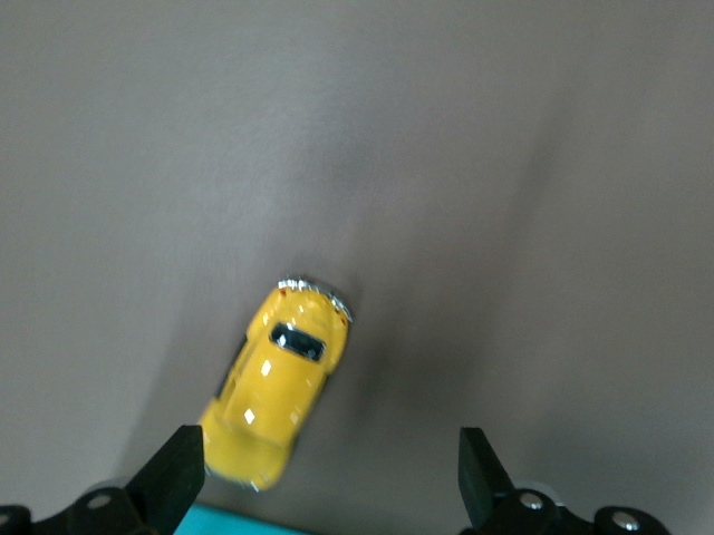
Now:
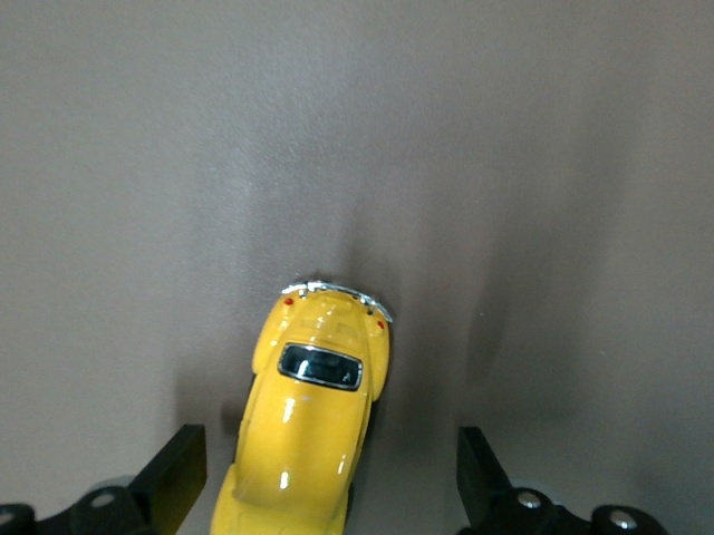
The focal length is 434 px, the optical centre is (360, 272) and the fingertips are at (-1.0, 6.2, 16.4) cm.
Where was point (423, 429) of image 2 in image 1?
[358, 402]
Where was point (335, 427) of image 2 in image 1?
[299, 387]
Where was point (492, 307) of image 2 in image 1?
[426, 320]
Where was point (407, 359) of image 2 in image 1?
[358, 348]
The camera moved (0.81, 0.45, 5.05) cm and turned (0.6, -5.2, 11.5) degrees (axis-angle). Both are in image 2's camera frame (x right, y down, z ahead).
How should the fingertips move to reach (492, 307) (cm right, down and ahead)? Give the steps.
In image 1: (426, 320)
Lens distortion: small
Corrected for the turn = (426, 320) rotated by (-0.6, 5.2, -11.5) degrees = (476, 307)
Shift in x = 476 - 492 = -16 px
Pixels from centre = 476 - 360 = 116 px
Depth = (focal length × move right - pixels from centre × move ahead) / shift = (434 × 0.81 - 116 × 5.05) / (-16) = (351.54 - 585.8) / (-16) = -234.26 / (-16) = 14.6 cm
Right of the camera = (x - centre x) × depth / focal length = (492 - 360) × 14.6 / 434 = 4.4 cm
Down from the camera = (y - centre y) × depth / focal length = (307 - 272) × 14.6 / 434 = 1.2 cm
From the fingertips = (right, down, depth) - fingertips = (4.4, 1.2, 14.6) - (-1.0, 6.2, 16.4) = (5.4, -5.0, -1.8) cm
Between the fingers? no
